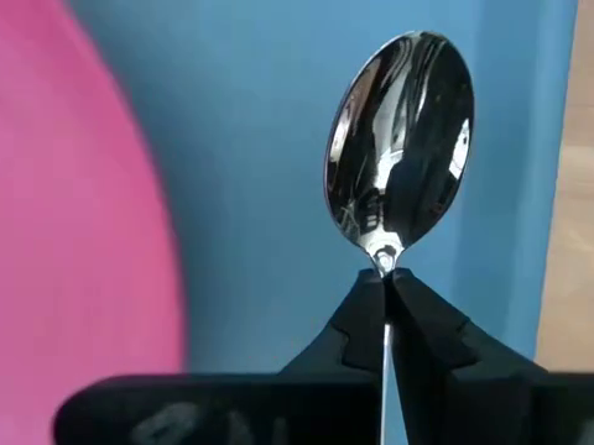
(1) Say the depth of the spoon. A rough figure will do. Say it as you would aloud.
Solution: Ninety-seven millimetres
(2) What is the longest measurement of the spoon? A rough figure will do. Say it as you would aloud.
Solution: Fifty-seven millimetres
(3) How much is the width of the spoon? A rough figure will do. Say it as you would aloud.
Solution: Thirty-five millimetres
